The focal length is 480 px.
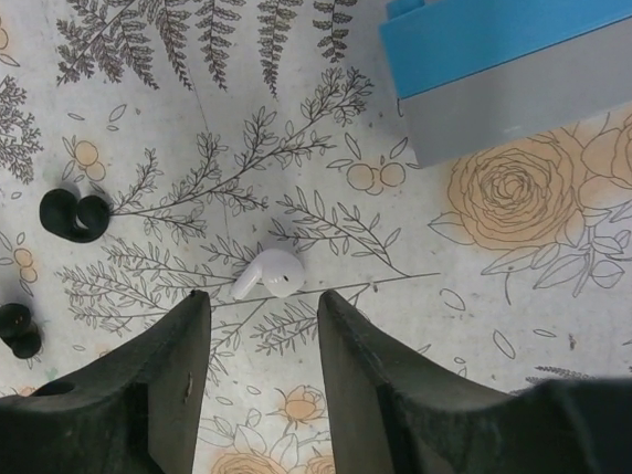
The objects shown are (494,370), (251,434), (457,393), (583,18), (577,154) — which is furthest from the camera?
(251,434)

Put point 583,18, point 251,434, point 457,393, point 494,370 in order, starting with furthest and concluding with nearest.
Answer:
1. point 251,434
2. point 494,370
3. point 583,18
4. point 457,393

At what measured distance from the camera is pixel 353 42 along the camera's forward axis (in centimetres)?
15.2

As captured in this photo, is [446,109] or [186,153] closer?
[446,109]

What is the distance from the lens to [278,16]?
0.500 ft

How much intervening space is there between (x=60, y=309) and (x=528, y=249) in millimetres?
191

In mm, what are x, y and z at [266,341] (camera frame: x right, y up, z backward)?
(-20, -42, -192)

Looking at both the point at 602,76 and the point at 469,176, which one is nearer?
the point at 602,76

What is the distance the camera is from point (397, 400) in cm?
6.7

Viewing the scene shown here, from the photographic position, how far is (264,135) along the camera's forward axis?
0.165m

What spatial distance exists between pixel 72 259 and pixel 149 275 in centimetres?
3.6

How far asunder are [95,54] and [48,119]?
0.110 ft

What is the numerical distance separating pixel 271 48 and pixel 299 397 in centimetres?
13.5

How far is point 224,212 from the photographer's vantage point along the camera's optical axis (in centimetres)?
17.7

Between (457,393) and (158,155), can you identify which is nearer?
(457,393)

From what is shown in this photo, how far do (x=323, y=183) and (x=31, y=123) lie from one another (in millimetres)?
117

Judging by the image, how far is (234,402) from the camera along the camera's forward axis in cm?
20.4

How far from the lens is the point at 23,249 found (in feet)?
0.644

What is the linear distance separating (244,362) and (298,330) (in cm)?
2.9

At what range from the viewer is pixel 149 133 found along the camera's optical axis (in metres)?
0.171

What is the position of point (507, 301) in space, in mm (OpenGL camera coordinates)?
(65, -22, -172)

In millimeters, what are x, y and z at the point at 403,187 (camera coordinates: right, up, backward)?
(29, 17, -164)

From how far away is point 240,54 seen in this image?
6.21 inches
